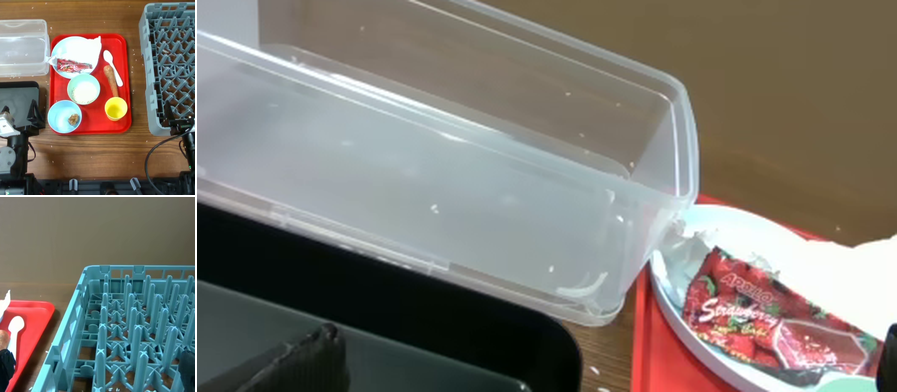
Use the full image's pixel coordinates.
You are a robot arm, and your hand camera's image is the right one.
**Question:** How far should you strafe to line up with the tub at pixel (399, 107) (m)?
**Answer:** left 0.103 m

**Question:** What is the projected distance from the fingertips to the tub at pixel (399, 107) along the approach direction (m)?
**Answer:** ~0.172 m

